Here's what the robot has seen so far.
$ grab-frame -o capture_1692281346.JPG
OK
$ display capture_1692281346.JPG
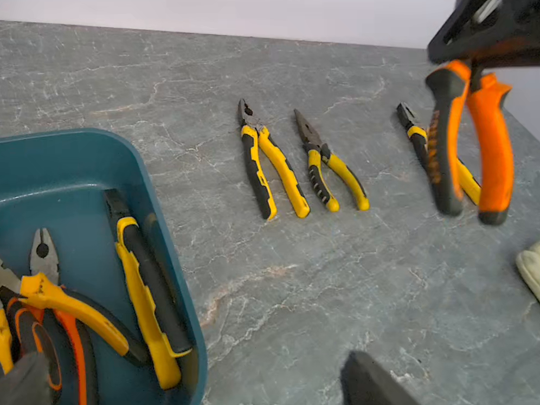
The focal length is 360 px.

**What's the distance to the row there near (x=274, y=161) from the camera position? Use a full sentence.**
The scene depth at the row there near (x=274, y=161) is 44.5 centimeters.

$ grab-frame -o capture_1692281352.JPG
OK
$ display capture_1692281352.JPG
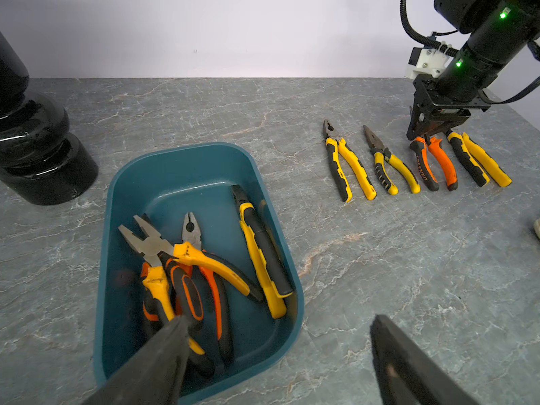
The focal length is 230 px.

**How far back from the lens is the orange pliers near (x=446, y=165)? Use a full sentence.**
As far as I can tell, the orange pliers near (x=446, y=165) are 38.0 centimeters from the camera.

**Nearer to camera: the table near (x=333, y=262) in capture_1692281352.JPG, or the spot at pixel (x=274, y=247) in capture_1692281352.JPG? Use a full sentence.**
In the depth comparison of the table near (x=333, y=262) in capture_1692281352.JPG and the spot at pixel (x=274, y=247) in capture_1692281352.JPG, the closer one is the spot at pixel (x=274, y=247) in capture_1692281352.JPG.

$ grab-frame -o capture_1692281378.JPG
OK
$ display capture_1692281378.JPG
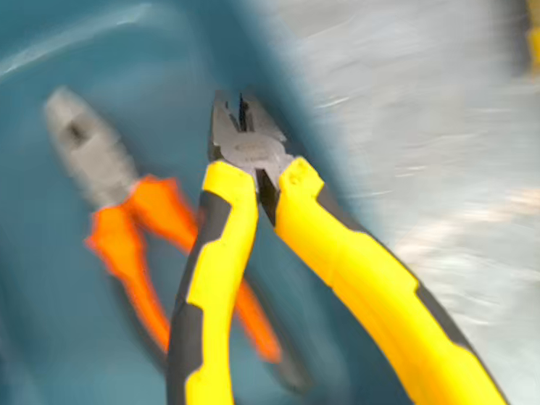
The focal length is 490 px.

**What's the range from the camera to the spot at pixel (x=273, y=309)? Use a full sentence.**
The scene depth at the spot at pixel (x=273, y=309) is 21.7 centimeters.

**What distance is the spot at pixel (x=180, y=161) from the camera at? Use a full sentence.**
The camera is separated from the spot at pixel (x=180, y=161) by 22.9 centimeters.

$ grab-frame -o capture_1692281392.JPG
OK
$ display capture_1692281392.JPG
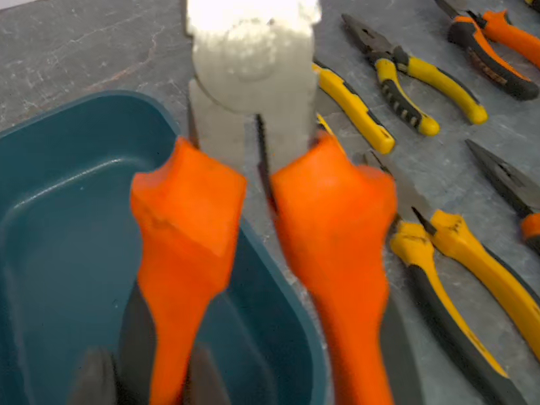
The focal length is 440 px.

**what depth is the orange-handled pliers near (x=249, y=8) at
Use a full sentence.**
The orange-handled pliers near (x=249, y=8) lie at roughly 7.3 centimeters from the camera.

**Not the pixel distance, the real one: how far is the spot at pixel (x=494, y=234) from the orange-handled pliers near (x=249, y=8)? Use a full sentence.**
A straight line from the spot at pixel (x=494, y=234) to the orange-handled pliers near (x=249, y=8) would be 32.2 centimeters long.

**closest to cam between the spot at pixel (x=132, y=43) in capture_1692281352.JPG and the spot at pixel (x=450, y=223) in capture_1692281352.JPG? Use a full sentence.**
Of the spot at pixel (x=132, y=43) in capture_1692281352.JPG and the spot at pixel (x=450, y=223) in capture_1692281352.JPG, the camera is closer to the spot at pixel (x=450, y=223) in capture_1692281352.JPG.

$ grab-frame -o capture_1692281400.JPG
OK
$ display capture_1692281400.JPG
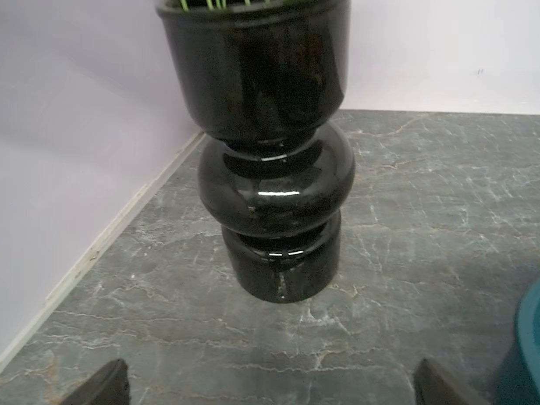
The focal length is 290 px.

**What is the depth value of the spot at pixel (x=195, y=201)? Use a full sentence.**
The camera sees the spot at pixel (x=195, y=201) at a depth of 33.0 centimeters.

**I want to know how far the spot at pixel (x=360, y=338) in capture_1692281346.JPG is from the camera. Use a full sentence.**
The image puts the spot at pixel (x=360, y=338) in capture_1692281346.JPG at a depth of 36.5 centimeters.

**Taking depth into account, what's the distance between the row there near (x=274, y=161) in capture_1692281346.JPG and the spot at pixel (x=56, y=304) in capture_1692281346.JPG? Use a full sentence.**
From the row there near (x=274, y=161) in capture_1692281346.JPG to the spot at pixel (x=56, y=304) in capture_1692281346.JPG it is 27.9 centimeters.

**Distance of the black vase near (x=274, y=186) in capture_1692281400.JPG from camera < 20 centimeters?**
yes

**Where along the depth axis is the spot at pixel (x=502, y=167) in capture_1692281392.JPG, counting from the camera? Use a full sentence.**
Measured from the camera, the spot at pixel (x=502, y=167) in capture_1692281392.JPG is 37.9 centimeters away.

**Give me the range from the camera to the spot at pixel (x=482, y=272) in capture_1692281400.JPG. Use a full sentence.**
From the lens, the spot at pixel (x=482, y=272) in capture_1692281400.JPG is about 22.3 centimeters away.

